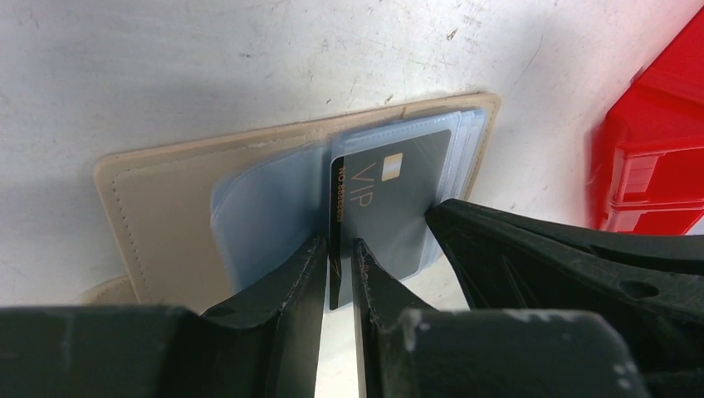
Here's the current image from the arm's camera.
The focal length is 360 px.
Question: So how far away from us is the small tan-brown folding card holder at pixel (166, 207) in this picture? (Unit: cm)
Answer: Somewhere near 10.5 cm.

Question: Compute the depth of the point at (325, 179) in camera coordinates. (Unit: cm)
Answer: 13.4 cm, roughly.

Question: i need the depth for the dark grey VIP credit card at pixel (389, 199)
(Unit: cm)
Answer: 15.6 cm.

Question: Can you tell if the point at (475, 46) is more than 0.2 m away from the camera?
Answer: Nope

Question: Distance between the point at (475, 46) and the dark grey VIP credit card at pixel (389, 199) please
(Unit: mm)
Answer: My estimate is 71 mm.

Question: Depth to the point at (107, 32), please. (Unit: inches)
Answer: Maybe 2.9 in.

